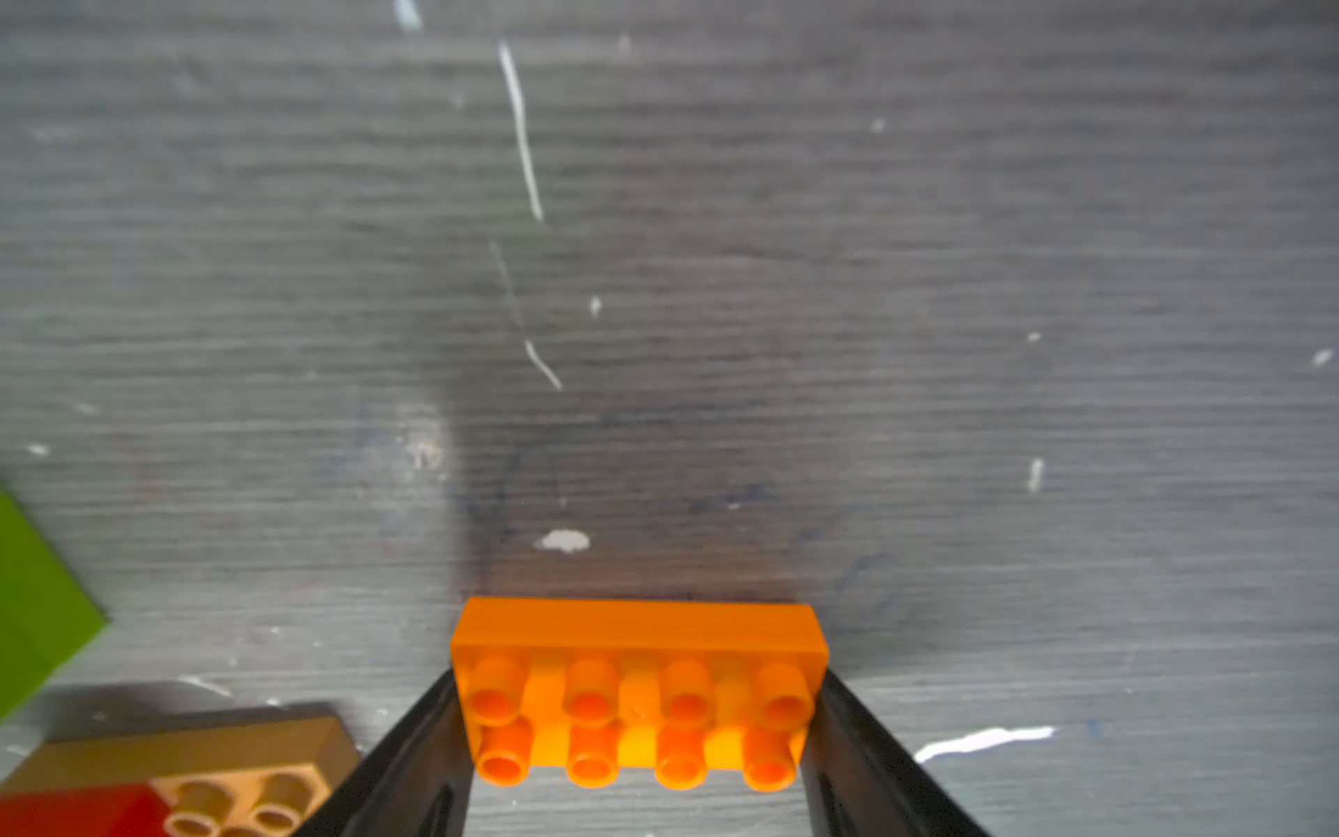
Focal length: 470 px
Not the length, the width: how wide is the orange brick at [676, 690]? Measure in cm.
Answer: Around 3.1 centimetres.
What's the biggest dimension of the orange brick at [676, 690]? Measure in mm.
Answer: Around 59 millimetres.
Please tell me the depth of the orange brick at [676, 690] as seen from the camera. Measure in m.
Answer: Around 0.078 metres.
